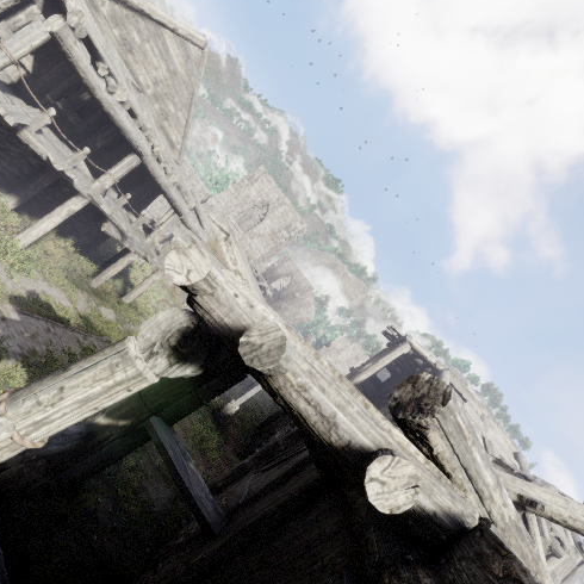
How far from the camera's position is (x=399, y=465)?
2388 millimetres

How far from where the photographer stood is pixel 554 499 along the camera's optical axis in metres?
6.93

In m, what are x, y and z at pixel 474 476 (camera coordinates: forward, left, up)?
(2.92, -1.28, -1.29)

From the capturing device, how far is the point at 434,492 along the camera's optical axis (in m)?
2.59

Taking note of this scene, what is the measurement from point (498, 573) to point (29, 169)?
48.8 feet

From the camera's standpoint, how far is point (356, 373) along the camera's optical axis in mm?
22409

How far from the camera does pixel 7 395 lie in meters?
2.87

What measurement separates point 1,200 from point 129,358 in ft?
39.6

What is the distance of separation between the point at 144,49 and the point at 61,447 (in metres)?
12.6

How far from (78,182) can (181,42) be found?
6.20m

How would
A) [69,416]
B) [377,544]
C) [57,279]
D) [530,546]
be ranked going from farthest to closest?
[57,279] > [530,546] > [69,416] > [377,544]

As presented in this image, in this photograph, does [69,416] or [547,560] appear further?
[547,560]

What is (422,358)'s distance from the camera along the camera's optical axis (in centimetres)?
2056

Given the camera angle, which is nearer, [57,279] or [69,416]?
[69,416]

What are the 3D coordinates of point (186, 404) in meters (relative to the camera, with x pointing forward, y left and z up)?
(7.20, 1.99, -2.07)

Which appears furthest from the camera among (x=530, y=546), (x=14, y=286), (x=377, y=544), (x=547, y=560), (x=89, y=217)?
(x=547, y=560)

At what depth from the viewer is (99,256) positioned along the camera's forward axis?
18.7 metres

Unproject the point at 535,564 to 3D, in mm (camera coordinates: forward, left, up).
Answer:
(3409, -1940, -2166)

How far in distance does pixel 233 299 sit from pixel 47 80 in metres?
11.8

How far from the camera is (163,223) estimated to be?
622 inches

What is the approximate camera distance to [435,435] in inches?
108

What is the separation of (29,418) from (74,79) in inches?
472
